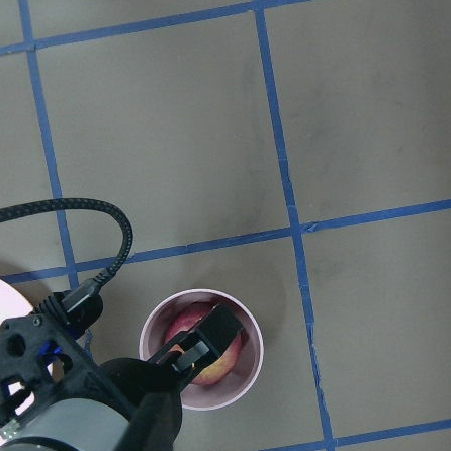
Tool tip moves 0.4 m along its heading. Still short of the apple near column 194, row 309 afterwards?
no
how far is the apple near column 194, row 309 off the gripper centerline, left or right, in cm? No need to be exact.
About 10 cm to the left.
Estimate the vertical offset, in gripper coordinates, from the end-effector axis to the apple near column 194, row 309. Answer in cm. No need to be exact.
Go 5 cm down.
